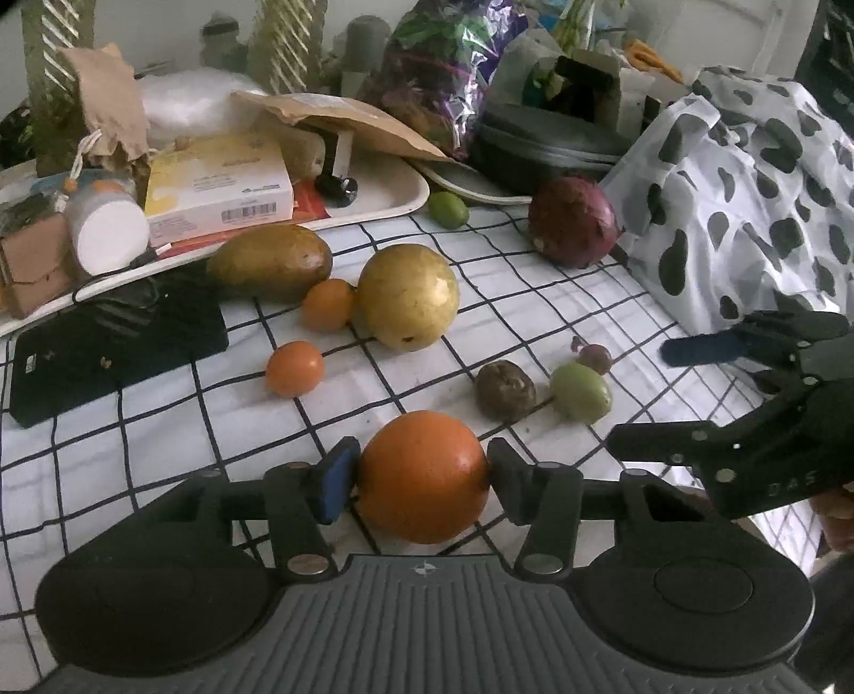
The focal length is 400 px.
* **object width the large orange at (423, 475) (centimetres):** 4.5
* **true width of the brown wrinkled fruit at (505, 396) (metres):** 0.032
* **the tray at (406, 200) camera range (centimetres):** 30.9
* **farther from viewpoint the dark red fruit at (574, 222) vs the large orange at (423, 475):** dark red fruit
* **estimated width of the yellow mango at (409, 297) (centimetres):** 5.4
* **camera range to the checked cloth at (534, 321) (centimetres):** 26.2
